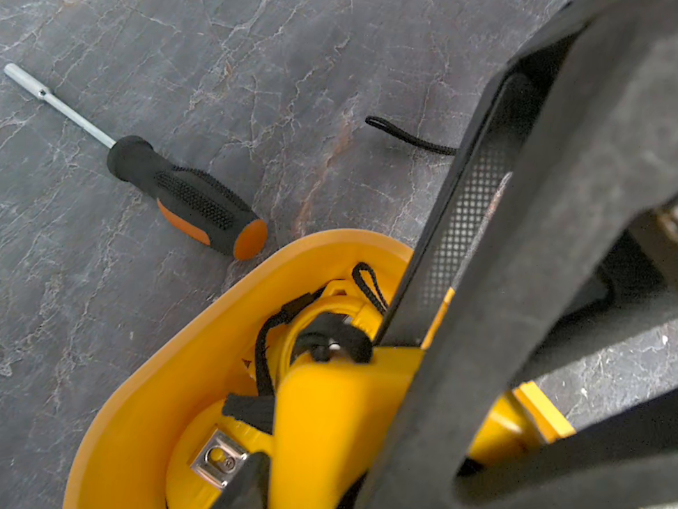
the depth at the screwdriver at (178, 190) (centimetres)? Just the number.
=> 25.6
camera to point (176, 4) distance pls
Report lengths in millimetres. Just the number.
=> 323
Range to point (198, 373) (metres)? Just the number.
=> 0.219
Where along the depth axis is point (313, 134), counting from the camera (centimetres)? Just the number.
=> 28.6
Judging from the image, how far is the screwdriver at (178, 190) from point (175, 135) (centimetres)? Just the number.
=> 5.8
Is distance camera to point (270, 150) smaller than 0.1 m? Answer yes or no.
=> no
